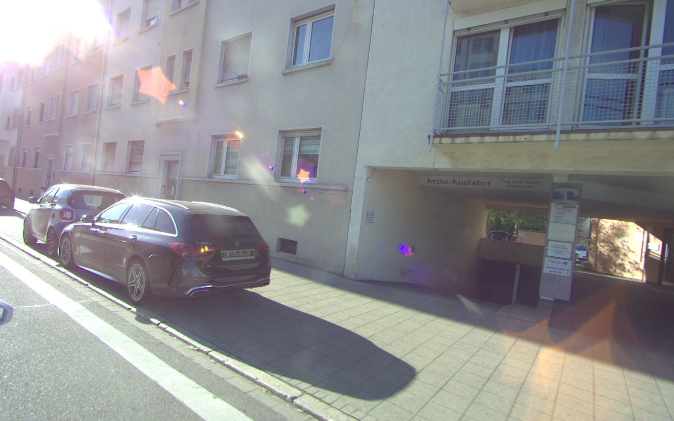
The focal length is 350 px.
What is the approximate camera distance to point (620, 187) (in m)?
8.27

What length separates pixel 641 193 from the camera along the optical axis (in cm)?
843

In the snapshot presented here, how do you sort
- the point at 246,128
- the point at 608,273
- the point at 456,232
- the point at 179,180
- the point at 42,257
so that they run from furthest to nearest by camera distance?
the point at 608,273 → the point at 456,232 → the point at 179,180 → the point at 246,128 → the point at 42,257

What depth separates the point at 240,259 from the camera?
500 centimetres

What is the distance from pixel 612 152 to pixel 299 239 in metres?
6.70

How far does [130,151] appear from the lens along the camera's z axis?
1574 centimetres

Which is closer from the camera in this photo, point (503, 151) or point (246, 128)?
point (503, 151)

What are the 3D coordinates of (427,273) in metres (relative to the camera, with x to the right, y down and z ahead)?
(2.97, 1.72, 11.60)

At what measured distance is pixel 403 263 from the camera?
396 inches

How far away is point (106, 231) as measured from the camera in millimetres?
5652

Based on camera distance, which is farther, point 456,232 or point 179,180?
point 456,232

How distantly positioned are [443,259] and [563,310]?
590 centimetres

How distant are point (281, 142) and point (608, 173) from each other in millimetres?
7586

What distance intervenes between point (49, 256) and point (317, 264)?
5.84m

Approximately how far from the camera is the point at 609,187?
8.26 m

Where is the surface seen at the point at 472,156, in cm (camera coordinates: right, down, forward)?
(260, -117, 671)

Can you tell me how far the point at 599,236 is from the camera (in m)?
16.3

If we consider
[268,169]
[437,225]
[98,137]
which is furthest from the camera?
[98,137]

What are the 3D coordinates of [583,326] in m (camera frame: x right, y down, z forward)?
(4.26, 1.77, 6.02)

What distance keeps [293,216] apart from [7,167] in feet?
107

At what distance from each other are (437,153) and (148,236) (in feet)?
17.9

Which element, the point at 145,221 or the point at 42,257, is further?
the point at 42,257

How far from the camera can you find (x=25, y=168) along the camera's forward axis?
1003 inches
